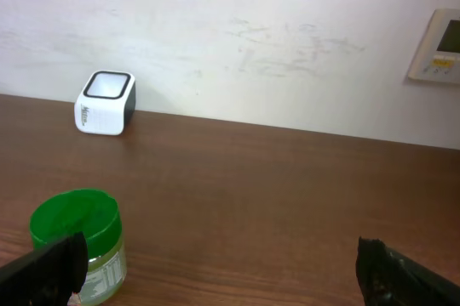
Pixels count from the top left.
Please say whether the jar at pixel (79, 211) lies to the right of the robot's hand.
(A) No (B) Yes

A

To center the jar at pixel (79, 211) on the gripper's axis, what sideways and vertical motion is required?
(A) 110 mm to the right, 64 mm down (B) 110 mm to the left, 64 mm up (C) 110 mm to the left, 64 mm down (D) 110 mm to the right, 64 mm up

C

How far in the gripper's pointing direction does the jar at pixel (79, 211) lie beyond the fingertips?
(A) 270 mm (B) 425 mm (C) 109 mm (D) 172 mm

C

